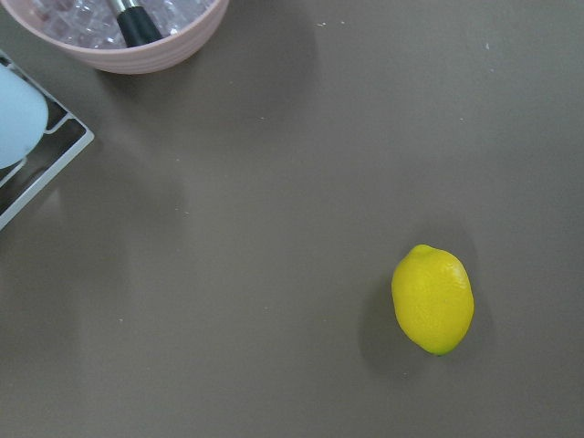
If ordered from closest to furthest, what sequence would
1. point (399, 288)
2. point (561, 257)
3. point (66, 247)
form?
point (399, 288) → point (66, 247) → point (561, 257)

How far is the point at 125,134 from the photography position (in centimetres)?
40.5

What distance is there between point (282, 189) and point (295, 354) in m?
0.153

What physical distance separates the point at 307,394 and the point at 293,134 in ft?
0.794

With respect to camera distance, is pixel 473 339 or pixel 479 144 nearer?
pixel 473 339

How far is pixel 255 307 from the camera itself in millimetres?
385

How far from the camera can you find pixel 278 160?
0.410m

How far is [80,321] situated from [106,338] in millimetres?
27

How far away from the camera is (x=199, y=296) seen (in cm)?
38.4

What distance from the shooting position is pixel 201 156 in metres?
0.406

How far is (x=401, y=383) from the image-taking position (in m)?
0.382

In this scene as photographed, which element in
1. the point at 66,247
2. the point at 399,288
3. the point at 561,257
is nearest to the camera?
the point at 399,288

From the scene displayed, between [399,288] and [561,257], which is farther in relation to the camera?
[561,257]

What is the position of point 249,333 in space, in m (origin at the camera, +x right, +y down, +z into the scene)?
(-0.038, 0.101, 0.381)

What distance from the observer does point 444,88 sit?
0.434 m

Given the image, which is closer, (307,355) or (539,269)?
(307,355)

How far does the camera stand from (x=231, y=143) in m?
0.410

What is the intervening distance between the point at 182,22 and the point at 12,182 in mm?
221

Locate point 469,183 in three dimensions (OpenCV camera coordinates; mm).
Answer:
(174, -37, 419)

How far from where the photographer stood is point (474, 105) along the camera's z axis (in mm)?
433

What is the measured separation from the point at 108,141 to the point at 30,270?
0.135 metres

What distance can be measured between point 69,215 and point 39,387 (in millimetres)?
150

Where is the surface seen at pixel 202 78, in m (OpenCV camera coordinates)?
(-0.089, -0.142, 0.420)
